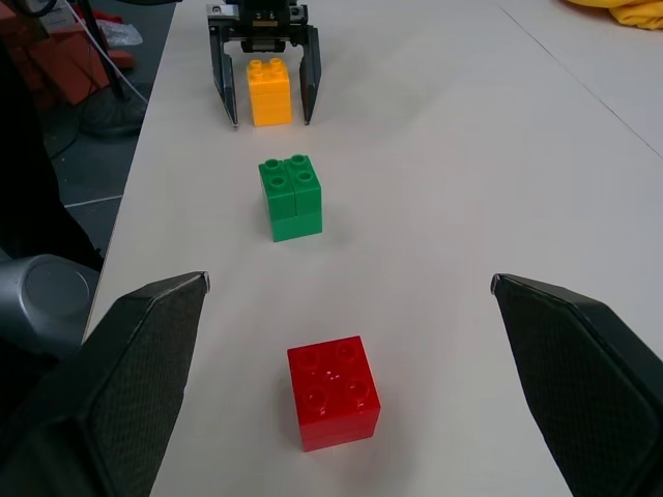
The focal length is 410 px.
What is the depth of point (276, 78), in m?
0.302
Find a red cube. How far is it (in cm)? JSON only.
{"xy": [337, 401], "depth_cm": 15.0}
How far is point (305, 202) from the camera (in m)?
0.232
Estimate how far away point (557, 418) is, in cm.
7.4
